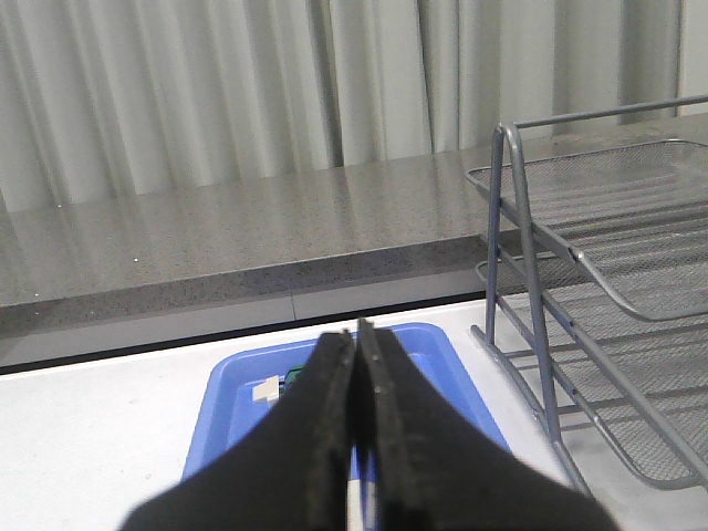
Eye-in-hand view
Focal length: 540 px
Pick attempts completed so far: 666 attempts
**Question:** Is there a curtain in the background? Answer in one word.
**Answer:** Yes

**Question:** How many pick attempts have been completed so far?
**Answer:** So far, 666 pick attempts have been completed.

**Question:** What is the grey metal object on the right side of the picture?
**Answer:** It is a metal wire rack with mesh shelves.

**Question:** How far off is the blue tray @ column 232, row 387 from whoever took this picture in mm?
**Answer:** 593 mm

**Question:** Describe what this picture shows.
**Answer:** A dark gripper reaches over a blue tray holding a few small items on a white surface, with a metal wire rack to the right and a stone-look ledge and pale curtains behind.

